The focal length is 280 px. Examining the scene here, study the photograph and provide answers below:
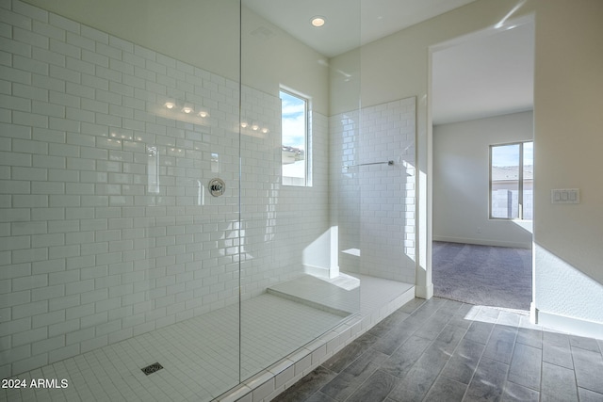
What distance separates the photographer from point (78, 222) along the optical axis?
1803 mm

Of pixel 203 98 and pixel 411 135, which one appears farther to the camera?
pixel 411 135

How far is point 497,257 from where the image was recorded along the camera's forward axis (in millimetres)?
5016

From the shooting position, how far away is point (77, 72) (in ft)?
5.87

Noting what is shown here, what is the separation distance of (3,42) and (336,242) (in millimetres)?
2891

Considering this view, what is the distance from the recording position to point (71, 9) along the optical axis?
1756mm

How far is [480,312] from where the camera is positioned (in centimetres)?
262

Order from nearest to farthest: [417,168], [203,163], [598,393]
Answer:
[598,393], [203,163], [417,168]

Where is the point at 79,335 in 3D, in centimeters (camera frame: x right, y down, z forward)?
(-142, 86, 181)

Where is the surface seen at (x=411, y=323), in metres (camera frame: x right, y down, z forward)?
(0.93, 1.04, 2.39)

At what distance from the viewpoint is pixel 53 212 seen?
1.71 metres

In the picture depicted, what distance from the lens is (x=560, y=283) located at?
224 centimetres

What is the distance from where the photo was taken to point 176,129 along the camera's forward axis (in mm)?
2248

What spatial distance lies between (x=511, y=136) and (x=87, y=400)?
7646 mm

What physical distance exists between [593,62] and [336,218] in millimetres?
2419

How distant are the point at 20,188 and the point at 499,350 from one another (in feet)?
10.5

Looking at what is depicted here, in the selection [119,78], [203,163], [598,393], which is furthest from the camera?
[203,163]

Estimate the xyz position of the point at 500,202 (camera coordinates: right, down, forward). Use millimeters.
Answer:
(4422, 42, 6270)

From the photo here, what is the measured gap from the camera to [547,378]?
5.47 ft

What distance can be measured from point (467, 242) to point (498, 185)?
56.4 inches

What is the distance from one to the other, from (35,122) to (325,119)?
2.52m

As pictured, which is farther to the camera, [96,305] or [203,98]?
[203,98]

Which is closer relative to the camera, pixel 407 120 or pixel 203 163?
pixel 203 163
